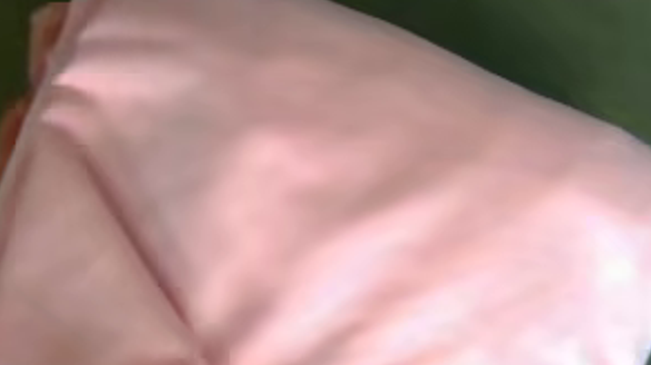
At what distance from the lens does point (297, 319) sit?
20.6cm

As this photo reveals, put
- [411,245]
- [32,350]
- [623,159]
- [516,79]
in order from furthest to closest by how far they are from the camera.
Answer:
1. [516,79]
2. [623,159]
3. [411,245]
4. [32,350]

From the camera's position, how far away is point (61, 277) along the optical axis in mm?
200

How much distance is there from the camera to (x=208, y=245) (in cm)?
20.6

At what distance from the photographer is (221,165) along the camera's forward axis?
211mm

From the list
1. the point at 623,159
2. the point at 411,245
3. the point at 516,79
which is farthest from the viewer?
the point at 516,79

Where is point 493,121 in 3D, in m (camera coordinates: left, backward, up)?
(-0.052, -0.228, 0.018)

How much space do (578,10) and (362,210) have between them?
0.171 m

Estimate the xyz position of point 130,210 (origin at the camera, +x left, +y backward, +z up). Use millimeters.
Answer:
(56, -206, -8)

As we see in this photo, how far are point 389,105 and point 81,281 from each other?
0.104 meters

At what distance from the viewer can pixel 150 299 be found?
201mm

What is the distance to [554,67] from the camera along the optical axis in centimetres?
31.9

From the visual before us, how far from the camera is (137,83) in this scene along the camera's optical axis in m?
0.214

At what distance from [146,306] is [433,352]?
8.6cm

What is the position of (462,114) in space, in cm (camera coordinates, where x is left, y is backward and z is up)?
(-4.2, -22.6, 2.0)

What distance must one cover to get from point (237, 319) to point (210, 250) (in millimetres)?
21

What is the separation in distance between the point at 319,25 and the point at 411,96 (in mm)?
35

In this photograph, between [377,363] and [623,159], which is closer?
[377,363]

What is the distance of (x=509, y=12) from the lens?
32.2 cm

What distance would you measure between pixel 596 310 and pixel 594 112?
10.9cm

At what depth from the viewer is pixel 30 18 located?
29.4 centimetres

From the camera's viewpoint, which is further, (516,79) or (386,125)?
(516,79)
